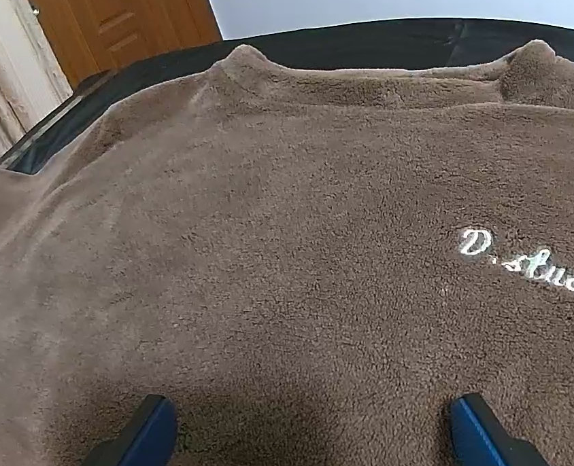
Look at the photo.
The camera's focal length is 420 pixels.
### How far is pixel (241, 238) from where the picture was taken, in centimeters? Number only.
20.2

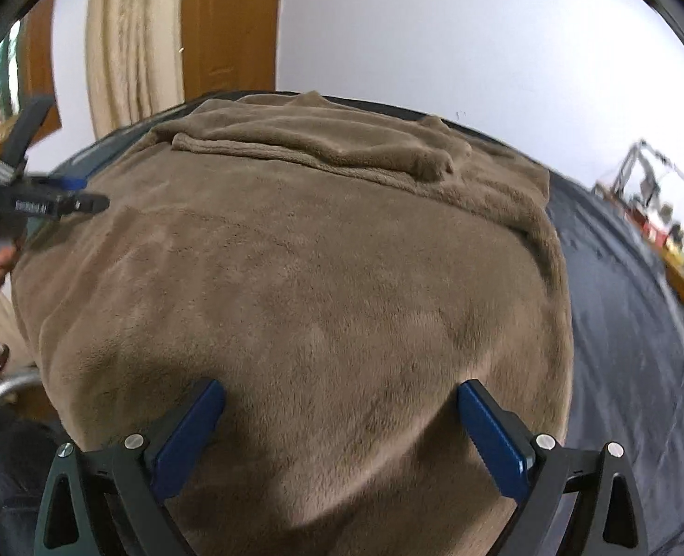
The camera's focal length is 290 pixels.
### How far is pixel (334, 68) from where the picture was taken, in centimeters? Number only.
145.9

